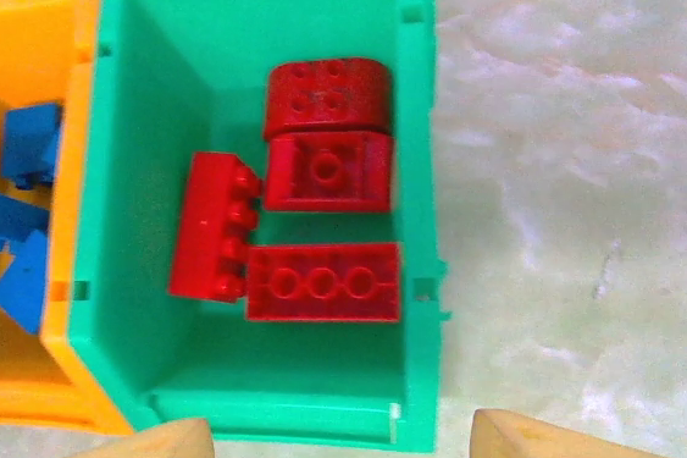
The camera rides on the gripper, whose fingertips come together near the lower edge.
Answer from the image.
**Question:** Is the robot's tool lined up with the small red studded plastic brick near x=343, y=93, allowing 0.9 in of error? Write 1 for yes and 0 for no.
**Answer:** 0

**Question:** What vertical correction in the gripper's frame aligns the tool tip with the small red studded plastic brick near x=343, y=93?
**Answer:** Up 4.6 cm

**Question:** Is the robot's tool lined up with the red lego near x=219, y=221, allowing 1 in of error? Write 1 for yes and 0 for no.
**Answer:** 0

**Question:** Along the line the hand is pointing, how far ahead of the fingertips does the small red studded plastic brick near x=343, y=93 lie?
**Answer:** Approximately 15.6 cm

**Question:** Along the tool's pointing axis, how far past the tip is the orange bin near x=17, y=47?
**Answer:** Approximately 16.0 cm

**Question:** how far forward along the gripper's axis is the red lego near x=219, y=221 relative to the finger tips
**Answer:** Approximately 12.0 cm

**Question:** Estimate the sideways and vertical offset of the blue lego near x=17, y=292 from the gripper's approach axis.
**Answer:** Left 14.6 cm, down 3.6 cm

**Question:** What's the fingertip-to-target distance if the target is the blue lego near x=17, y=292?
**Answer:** Approximately 19.1 cm

